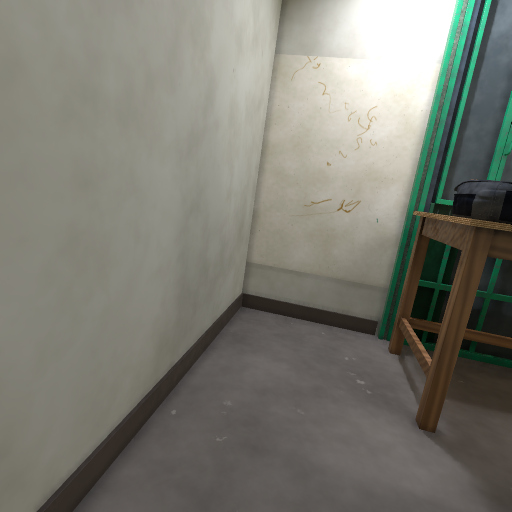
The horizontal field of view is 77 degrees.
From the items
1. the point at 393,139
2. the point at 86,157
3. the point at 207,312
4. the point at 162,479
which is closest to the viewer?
the point at 86,157

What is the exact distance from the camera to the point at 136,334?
878 millimetres

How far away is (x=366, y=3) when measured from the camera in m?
1.663

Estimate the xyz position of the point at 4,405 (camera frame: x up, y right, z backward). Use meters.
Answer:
(-0.239, -0.402, -0.515)

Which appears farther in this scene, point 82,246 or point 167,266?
point 167,266

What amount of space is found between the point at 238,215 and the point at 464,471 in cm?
133.0

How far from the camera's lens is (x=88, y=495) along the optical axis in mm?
762

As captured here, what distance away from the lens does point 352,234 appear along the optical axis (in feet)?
6.138

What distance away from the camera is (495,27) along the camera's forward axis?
1.556 meters

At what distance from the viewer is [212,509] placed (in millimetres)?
771

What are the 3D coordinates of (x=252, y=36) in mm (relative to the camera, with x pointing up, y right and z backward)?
(938, -15, -1377)

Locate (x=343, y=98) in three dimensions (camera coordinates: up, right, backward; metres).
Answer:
(0.860, 0.478, -1.759)

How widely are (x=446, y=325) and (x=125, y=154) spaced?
110.3 cm

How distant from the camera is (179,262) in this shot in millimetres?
1067

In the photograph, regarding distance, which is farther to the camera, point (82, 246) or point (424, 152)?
point (424, 152)

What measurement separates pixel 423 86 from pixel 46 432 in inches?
80.54

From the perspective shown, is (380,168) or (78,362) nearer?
(78,362)

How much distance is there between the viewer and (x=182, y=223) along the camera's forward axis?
3.396 ft

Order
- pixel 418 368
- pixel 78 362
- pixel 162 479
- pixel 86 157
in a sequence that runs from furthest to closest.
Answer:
pixel 418 368 > pixel 162 479 > pixel 78 362 > pixel 86 157

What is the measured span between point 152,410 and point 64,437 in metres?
0.397

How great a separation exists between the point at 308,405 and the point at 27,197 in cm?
110.6

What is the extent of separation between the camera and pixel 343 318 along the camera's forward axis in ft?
6.427

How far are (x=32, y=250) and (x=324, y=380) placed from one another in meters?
1.214
